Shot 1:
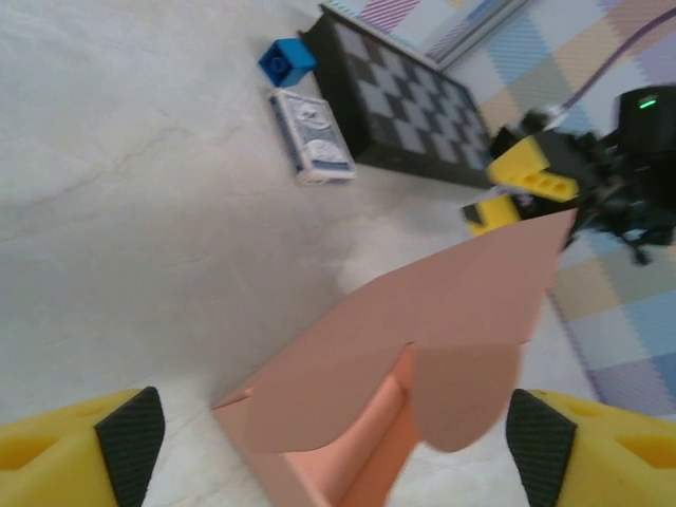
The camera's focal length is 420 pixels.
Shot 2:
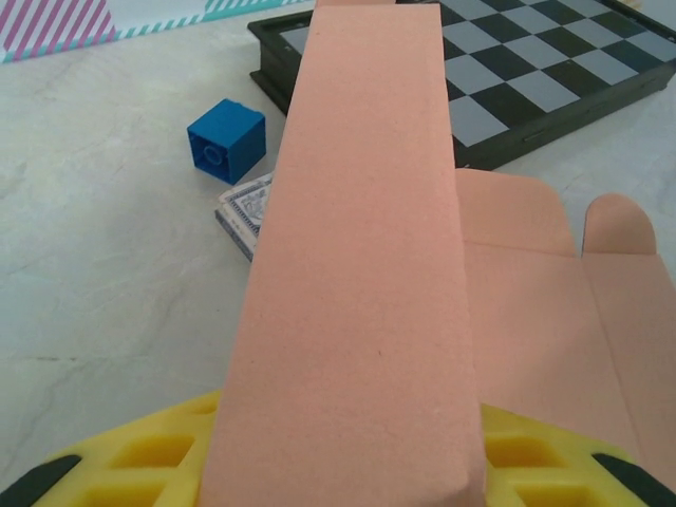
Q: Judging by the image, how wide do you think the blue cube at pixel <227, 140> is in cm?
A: around 5.3 centimeters
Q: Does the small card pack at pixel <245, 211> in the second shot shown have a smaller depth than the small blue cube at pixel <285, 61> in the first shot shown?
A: yes
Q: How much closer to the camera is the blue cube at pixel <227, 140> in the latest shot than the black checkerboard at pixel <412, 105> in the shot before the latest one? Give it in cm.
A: 26.6 centimeters
